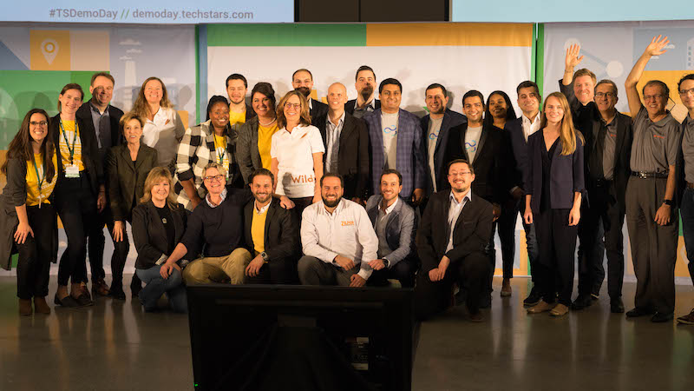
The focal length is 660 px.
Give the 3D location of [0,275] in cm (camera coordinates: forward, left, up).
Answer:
(639, 337, -78)

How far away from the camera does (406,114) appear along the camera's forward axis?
5.01m

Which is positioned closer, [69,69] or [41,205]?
[41,205]

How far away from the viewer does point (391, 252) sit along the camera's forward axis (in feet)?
15.3

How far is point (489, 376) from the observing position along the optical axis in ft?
10.9

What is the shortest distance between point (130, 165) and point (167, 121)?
553 mm

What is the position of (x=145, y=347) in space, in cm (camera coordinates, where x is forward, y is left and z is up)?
(384, 118, -88)

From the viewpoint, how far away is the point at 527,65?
238 inches

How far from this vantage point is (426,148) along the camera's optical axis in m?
5.16

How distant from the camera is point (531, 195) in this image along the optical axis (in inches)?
186

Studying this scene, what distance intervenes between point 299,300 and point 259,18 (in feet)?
15.6

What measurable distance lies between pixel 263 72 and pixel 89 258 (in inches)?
89.7

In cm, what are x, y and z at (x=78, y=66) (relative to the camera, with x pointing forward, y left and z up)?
(629, 257, 123)

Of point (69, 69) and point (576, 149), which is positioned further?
point (69, 69)

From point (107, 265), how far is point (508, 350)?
4.31 meters

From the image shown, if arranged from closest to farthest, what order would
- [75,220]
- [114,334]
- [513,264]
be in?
[114,334]
[75,220]
[513,264]

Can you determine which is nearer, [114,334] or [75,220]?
[114,334]

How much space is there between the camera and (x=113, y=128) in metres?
5.43

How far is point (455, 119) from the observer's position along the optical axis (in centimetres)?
514

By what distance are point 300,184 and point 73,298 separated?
193cm

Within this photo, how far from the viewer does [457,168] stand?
14.9 ft

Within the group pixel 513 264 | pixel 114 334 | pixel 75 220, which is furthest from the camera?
pixel 513 264

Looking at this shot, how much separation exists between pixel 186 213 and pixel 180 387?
2138 millimetres
